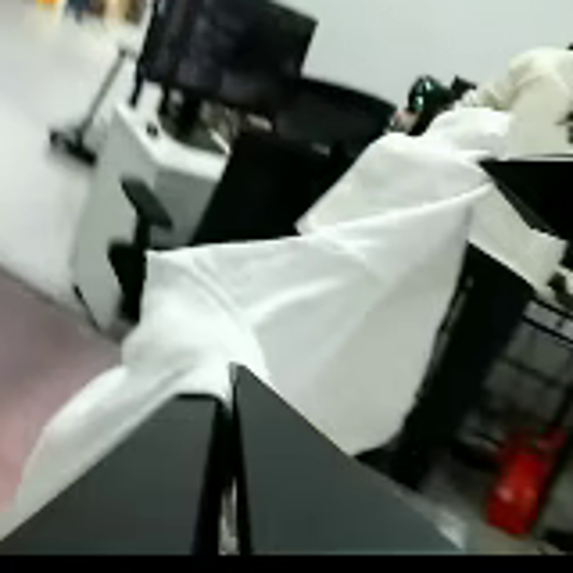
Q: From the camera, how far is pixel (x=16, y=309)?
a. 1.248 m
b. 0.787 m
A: a
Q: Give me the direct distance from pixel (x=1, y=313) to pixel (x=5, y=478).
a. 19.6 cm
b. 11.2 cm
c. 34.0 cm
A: c
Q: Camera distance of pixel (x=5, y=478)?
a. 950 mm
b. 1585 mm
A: a
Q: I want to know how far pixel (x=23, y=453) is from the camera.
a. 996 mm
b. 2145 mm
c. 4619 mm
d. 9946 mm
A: a
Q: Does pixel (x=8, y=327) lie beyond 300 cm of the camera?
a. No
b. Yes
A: a
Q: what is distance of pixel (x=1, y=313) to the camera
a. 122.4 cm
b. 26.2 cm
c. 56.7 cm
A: a
